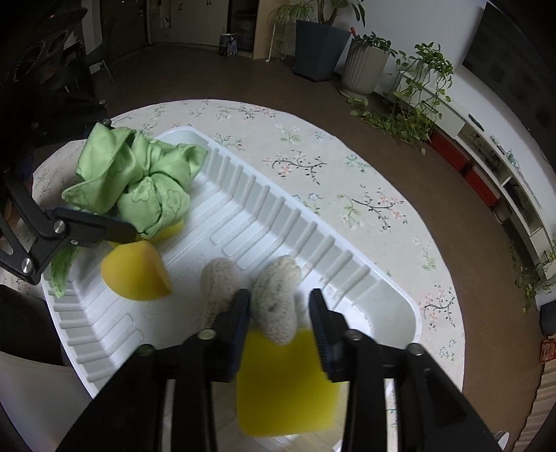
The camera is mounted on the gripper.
distance from camera to pixel (295, 372)?
(1) 15 cm (2) 10 cm
2
Let me know the depth of pixel (316, 209).
(1) 9 cm (2) 18 cm (3) 5 cm
2
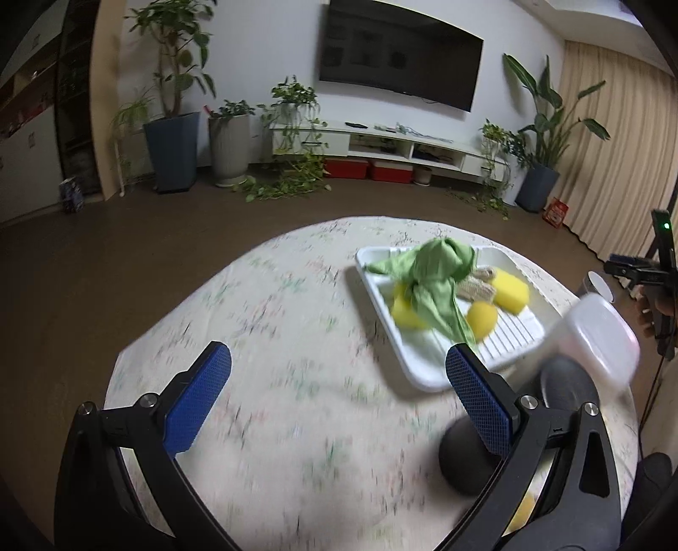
distance from camera to pixel (314, 439)?
(1) 36 cm (2) 17 cm
2
Let me know the depth of pixel (199, 226).
(1) 123 cm (2) 59 cm (3) 28 cm
1
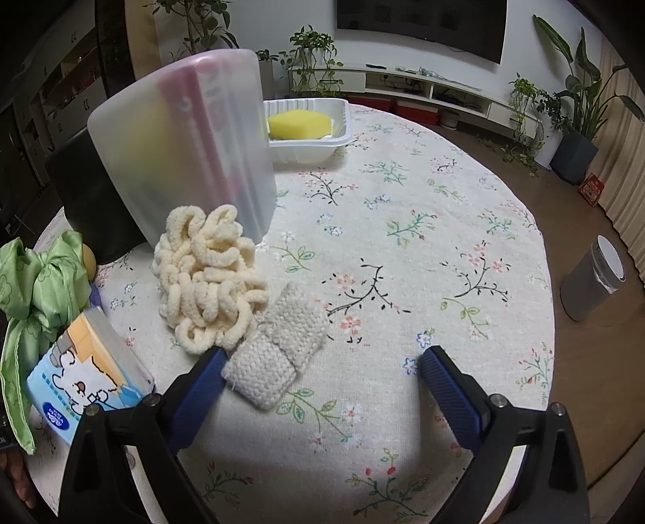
distance from camera to pixel (222, 367)?
(1) 10 cm (2) 5 cm
1
Let me know the depth of pixel (171, 211).
(1) 26 cm (2) 12 cm
2
